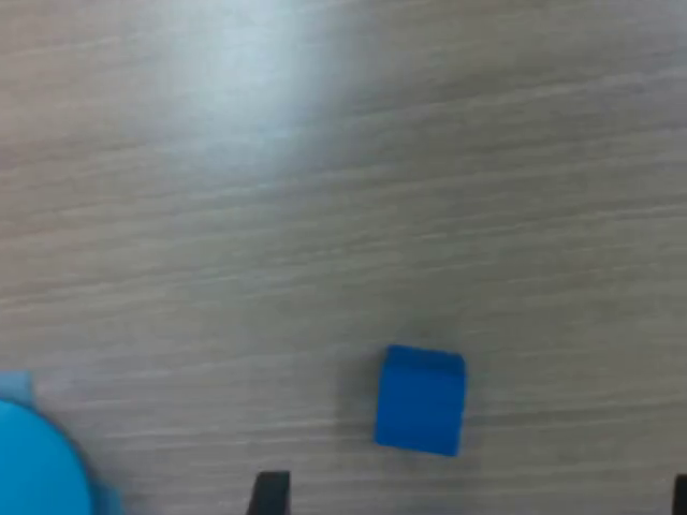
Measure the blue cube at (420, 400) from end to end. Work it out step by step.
True size ≈ 3.3 cm
Edge pixels: (415, 449), (426, 350)
Size in pixels = √((426 - 415)² + (449 - 350)²) = 100 px
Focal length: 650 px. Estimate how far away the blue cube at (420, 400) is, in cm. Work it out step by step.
Depth = focal length · true size / size in pixels = 650 · 3.3 / 100 = 21.4 cm
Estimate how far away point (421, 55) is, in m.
0.211
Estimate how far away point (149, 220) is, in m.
0.229
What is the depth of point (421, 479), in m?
0.227
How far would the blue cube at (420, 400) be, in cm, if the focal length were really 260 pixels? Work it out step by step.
Depth = focal length · true size / size in pixels = 260 · 3.3 / 100 = 8.6 cm
